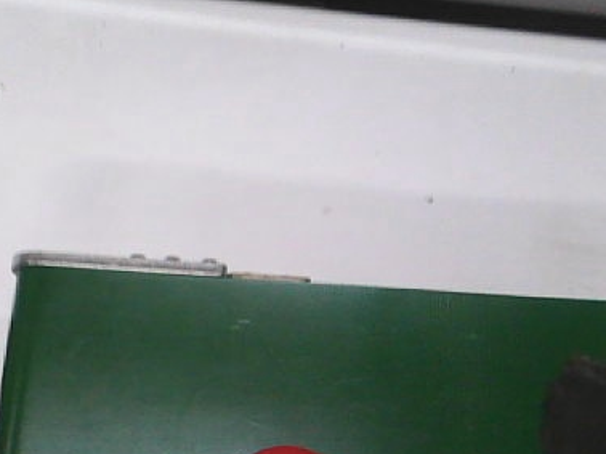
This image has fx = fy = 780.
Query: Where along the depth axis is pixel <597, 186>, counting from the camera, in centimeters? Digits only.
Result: 41.5
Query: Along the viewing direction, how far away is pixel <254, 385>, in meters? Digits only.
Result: 0.282
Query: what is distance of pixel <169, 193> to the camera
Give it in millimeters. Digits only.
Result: 377
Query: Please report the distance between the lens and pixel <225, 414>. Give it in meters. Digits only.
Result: 0.277
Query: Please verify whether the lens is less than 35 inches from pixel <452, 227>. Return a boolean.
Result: True
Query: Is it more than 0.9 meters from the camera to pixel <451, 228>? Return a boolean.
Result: False
